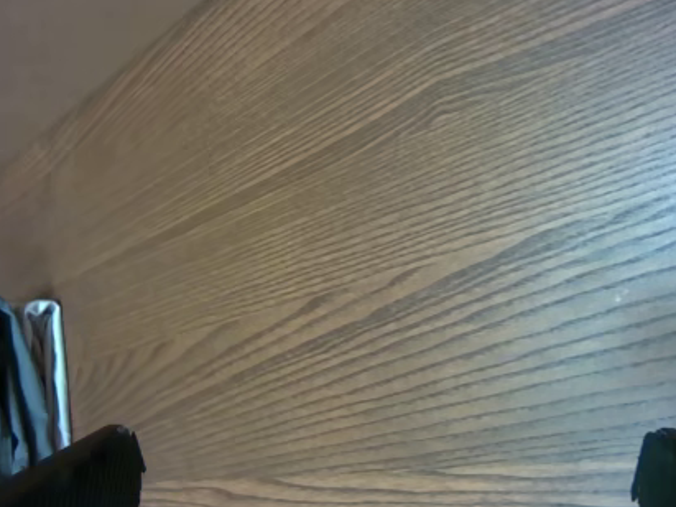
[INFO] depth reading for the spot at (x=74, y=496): 7.9 centimetres
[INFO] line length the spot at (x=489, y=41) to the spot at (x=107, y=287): 41.4 centimetres
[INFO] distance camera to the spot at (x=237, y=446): 41.9 centimetres
